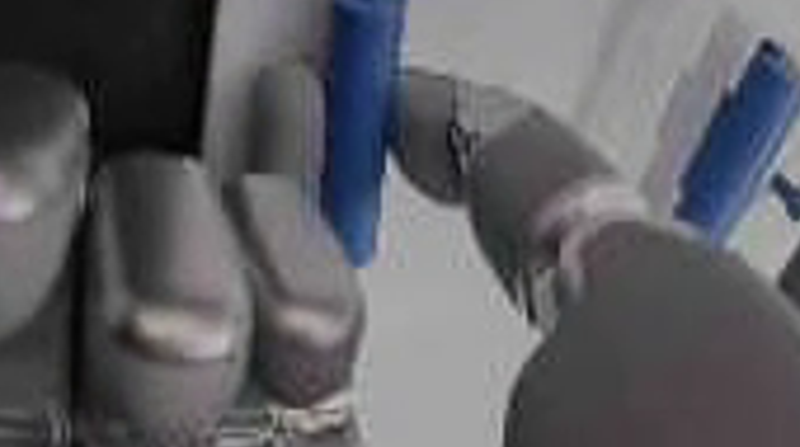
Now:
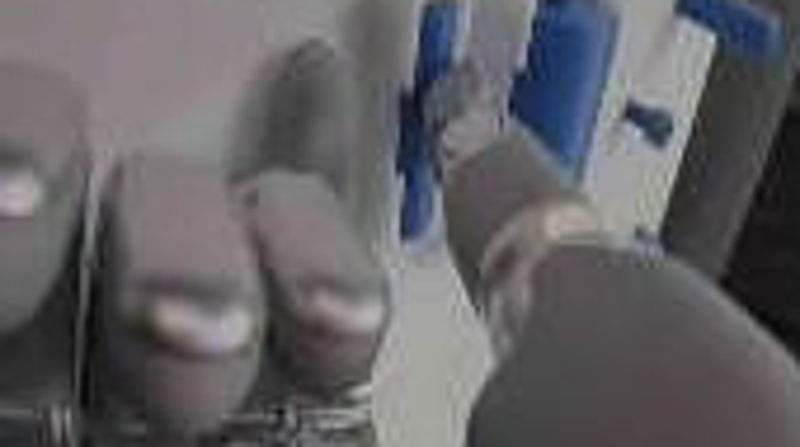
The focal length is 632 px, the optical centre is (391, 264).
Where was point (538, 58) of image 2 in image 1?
[746, 91]
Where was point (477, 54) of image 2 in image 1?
[699, 67]
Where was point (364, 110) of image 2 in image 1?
[612, 86]
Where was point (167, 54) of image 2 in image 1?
out of view
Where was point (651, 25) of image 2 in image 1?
out of view
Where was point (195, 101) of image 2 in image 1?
out of view
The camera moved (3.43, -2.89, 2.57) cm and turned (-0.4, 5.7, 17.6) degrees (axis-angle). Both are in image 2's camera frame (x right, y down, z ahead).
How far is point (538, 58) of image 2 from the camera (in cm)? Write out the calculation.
In image 1: (746, 91)
Lens distortion: too large to triangulate
Depth by eye ≈ 15.0 cm
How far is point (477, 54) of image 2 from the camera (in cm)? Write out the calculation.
In image 1: (699, 67)
Lens distortion: too large to triangulate
Depth by eye ≈ 16.0 cm
